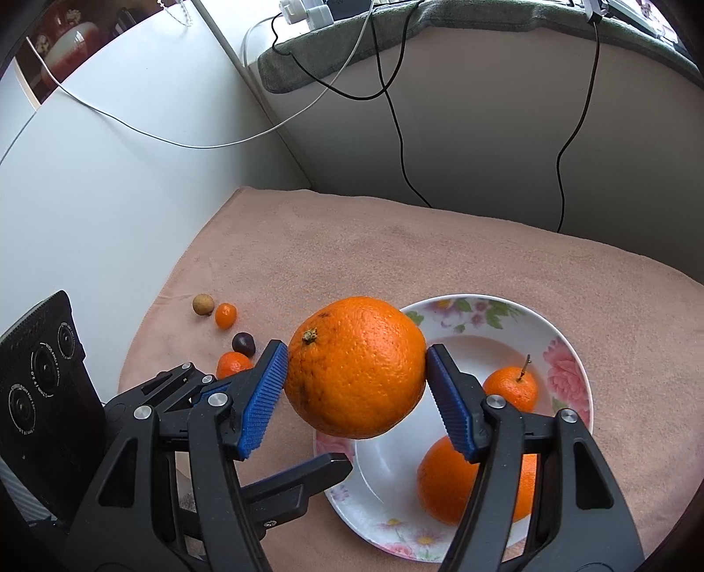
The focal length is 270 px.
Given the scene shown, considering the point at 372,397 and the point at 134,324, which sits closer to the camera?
the point at 372,397

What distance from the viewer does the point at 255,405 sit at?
0.076 meters

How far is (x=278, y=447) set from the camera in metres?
0.189

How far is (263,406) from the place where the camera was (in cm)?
8.2

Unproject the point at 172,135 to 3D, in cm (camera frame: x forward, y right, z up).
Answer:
(31.2, -28.5, 22.5)

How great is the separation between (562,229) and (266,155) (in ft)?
1.782

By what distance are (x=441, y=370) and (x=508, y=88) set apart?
0.302 meters

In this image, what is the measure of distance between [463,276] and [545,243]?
86mm

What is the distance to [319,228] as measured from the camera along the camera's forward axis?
1.003 feet

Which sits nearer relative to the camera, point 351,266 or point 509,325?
point 509,325

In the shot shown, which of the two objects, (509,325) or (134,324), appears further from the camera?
(134,324)

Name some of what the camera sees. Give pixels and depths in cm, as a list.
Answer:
- large orange (356, 374): 9.9 cm
- floral bowl (567, 365): 12.2 cm

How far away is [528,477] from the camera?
81 mm

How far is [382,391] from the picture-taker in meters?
0.098

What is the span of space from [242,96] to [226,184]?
0.568ft

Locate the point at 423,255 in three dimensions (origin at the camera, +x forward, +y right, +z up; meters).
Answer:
(0.238, 0.063, 0.020)

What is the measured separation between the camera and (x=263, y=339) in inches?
10.08

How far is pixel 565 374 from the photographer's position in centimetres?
12.1
